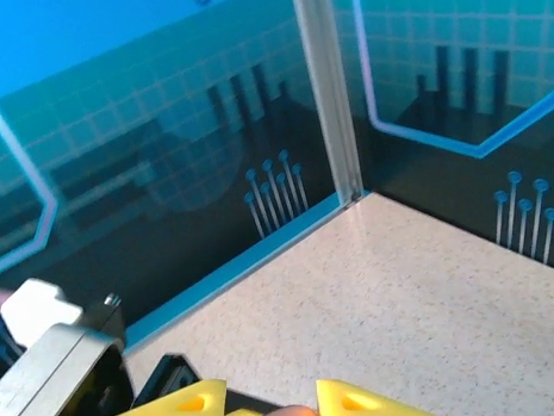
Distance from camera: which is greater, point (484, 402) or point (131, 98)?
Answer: Point (131, 98)
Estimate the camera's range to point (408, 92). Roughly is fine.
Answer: 29 inches
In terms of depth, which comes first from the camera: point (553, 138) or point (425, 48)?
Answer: Point (553, 138)
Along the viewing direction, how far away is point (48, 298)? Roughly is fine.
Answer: 6 inches
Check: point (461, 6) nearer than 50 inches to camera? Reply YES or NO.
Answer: YES
